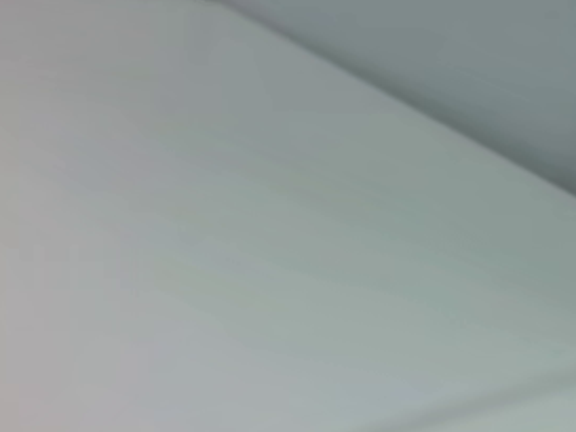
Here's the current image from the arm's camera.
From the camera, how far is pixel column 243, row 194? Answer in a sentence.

Looking through the camera, pixel column 243, row 194 is about 73.3 cm away.

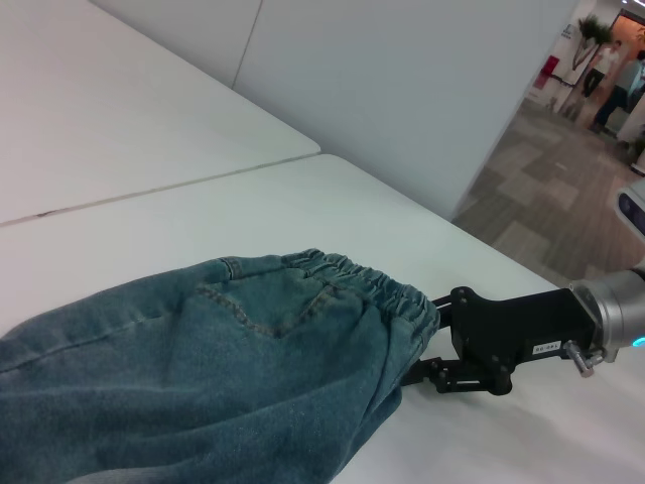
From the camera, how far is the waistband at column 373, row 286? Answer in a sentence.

Looking through the camera, the waistband at column 373, row 286 is about 50.3 cm away.

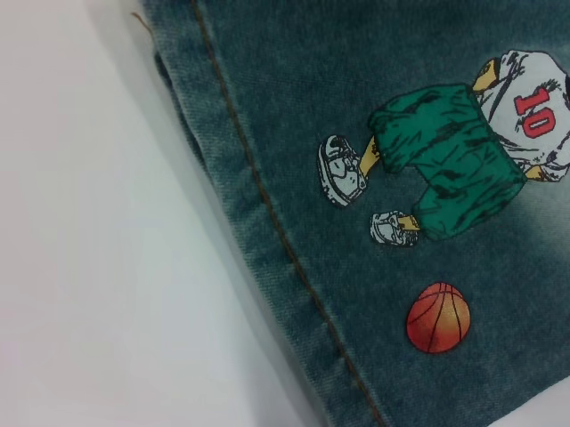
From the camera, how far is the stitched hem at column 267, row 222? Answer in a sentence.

Looking through the camera, the stitched hem at column 267, row 222 is about 18.1 cm away.

